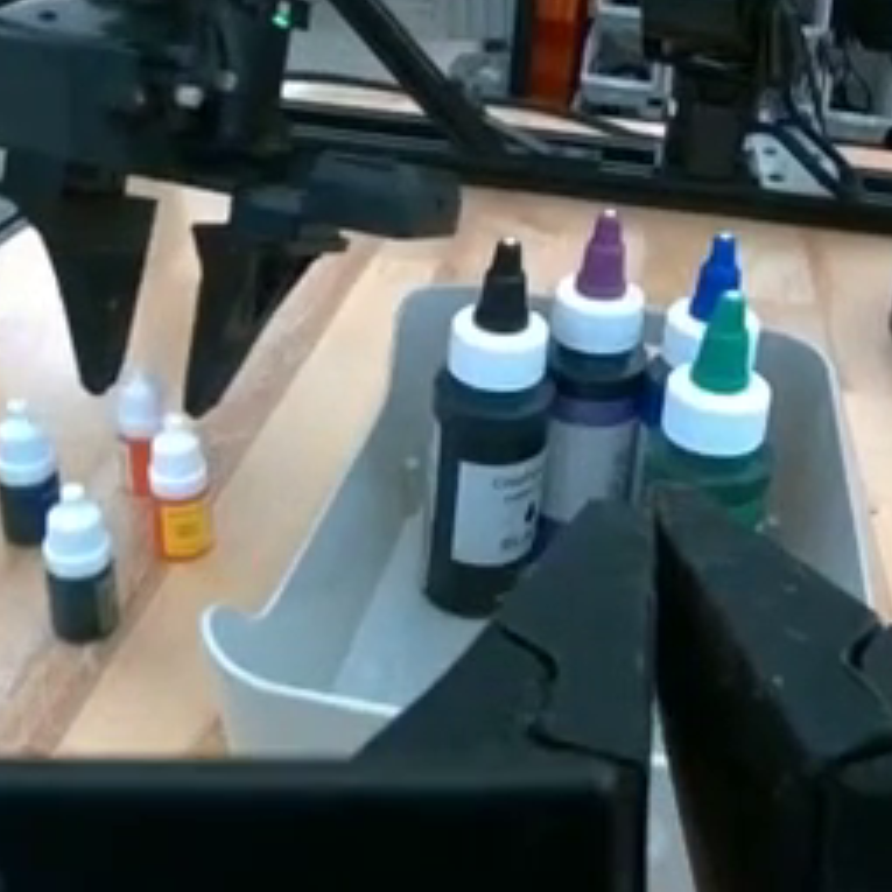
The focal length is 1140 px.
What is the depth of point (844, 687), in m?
0.065
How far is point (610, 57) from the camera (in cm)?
226.2
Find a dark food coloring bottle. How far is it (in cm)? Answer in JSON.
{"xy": [498, 393], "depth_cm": 31.8}
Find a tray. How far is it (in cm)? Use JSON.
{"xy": [327, 659], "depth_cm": 31.1}
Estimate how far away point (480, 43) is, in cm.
268.4
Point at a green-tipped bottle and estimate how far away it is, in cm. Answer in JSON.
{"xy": [708, 452], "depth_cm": 29.2}
